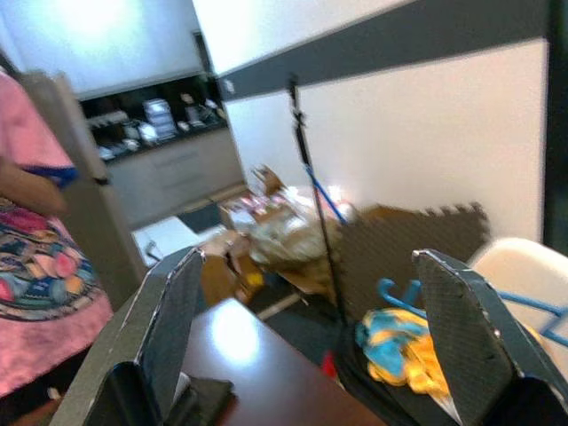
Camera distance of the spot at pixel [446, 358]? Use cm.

9.3

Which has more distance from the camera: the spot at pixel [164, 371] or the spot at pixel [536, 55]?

spot at pixel [536, 55]

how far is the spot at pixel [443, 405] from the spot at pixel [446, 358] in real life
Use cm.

54.4

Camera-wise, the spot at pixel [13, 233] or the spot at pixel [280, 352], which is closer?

spot at pixel [280, 352]

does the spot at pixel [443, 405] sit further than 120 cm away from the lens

no

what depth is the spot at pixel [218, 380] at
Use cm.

56.4

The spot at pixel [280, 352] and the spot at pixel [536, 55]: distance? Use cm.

104.0

